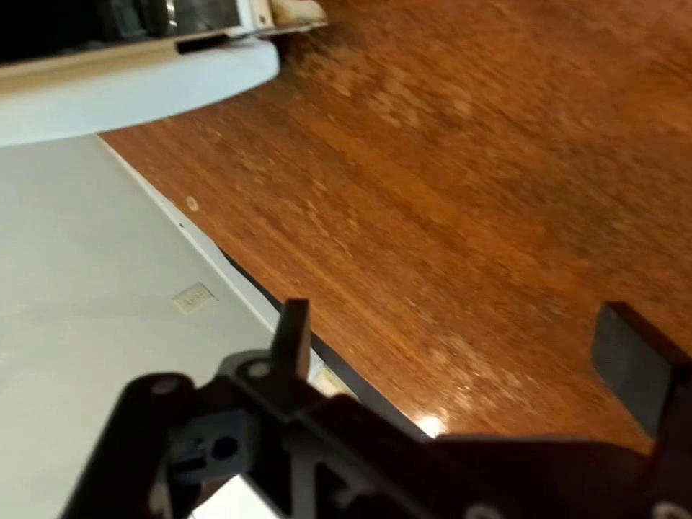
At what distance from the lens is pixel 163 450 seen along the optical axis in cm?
8.9

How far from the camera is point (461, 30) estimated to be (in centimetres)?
25.1

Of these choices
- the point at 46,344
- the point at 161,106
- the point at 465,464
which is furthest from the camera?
the point at 46,344

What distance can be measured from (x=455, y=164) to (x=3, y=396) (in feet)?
5.313

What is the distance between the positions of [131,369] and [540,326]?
1.608 meters

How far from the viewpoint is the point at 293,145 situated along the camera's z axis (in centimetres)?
36.1

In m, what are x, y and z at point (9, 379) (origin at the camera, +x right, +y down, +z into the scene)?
(-0.951, 0.340, 1.503)

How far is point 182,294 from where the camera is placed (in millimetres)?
1883

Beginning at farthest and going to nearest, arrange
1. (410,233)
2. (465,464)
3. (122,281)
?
1. (122,281)
2. (410,233)
3. (465,464)

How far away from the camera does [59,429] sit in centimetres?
148.5

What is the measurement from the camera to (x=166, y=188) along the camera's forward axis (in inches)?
19.73

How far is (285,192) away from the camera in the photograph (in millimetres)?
388

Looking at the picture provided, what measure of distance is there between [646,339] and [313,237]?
277 mm

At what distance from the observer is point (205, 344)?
1.818 meters

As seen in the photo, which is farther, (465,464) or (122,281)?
(122,281)

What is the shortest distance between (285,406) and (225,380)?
0.022 m

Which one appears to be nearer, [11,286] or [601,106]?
[601,106]

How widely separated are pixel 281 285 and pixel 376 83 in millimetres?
202

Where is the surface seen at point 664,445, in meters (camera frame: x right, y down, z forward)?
(0.052, 0.030, 0.085)

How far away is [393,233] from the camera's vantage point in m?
0.333

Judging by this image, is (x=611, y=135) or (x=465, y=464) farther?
(x=611, y=135)

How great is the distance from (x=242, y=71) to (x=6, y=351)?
1.602 m

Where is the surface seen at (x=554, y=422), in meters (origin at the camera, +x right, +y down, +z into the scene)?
(0.124, 0.097, 0.314)
